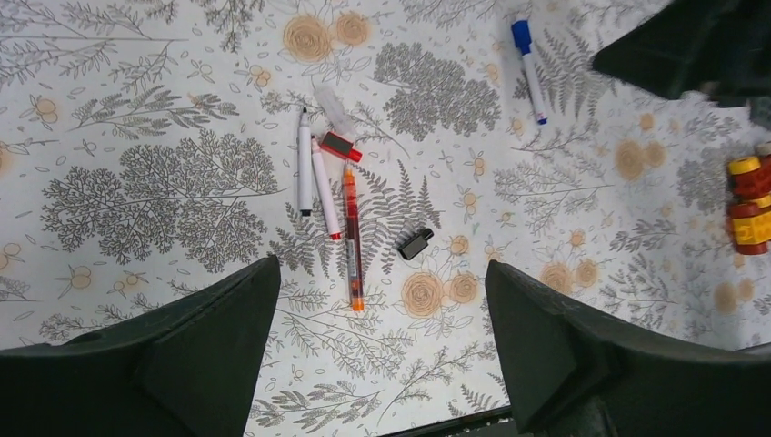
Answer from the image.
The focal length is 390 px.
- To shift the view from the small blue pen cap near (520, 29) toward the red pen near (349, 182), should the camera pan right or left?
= left
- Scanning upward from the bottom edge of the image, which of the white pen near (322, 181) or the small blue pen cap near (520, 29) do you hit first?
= the white pen
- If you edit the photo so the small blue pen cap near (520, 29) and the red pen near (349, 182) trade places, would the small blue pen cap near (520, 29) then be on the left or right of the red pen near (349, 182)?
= left
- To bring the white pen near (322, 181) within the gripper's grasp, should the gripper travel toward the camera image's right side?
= no
